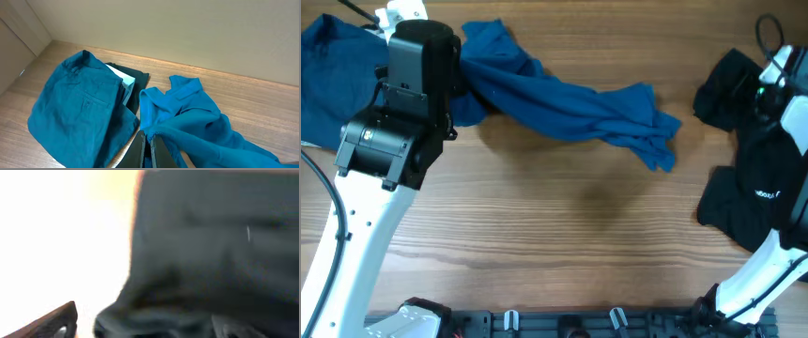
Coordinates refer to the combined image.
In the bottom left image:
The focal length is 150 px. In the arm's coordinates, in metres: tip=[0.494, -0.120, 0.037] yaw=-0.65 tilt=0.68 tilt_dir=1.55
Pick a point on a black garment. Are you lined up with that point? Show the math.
Black garment: at (210, 240)
Spot straight below the gripper: (173, 295)
Error right in the picture ≈ 0.034 m
Error up in the picture ≈ 0.052 m
Picture right, in the arm's axes = (cos(yaw), sin(yaw)) = (cos(-0.65), sin(-0.65)) = (0.796, -0.605)
Picture up, in the arm's axes = (-sin(yaw), cos(yaw)) = (0.605, 0.796)
Move = error right · picture right + error up · picture up = 0.034 · (0.796, -0.605) + 0.052 · (0.605, 0.796) = (0.059, 0.021) m
New position = tip + move = (0.494, -0.120) + (0.059, 0.021) = (0.553, -0.099) m
Length of the move = √(0.059² + 0.021²) = 0.063 m
Lined up (within 0.02 m)? 0.063 ≥ 0.02, so no
